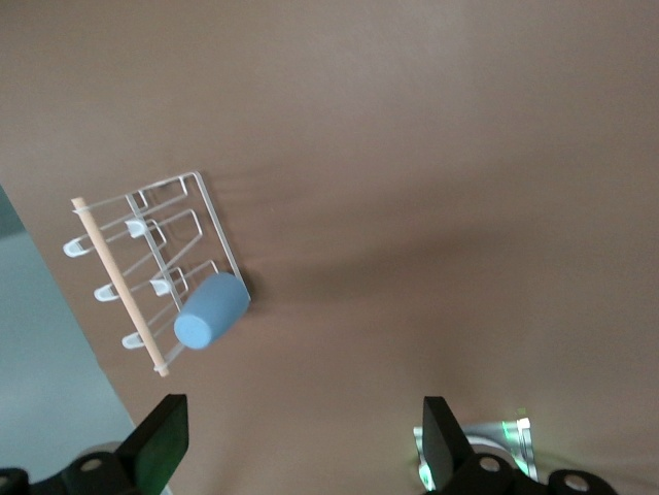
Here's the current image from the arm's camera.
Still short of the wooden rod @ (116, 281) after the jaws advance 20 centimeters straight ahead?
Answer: yep
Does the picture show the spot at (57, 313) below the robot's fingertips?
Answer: Nope.
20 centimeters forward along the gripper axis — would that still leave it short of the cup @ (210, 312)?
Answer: yep
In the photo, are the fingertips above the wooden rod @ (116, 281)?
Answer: Nope.
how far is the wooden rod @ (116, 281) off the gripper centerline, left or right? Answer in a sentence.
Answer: In the left-right direction, the wooden rod @ (116, 281) is displaced from the claw by 25.9 centimeters to the left.
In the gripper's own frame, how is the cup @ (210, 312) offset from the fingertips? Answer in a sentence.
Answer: In the end effector's own frame, reaching the cup @ (210, 312) takes a move of 15.4 centimeters to the left, 5.2 centimeters down and 36.6 centimeters forward.
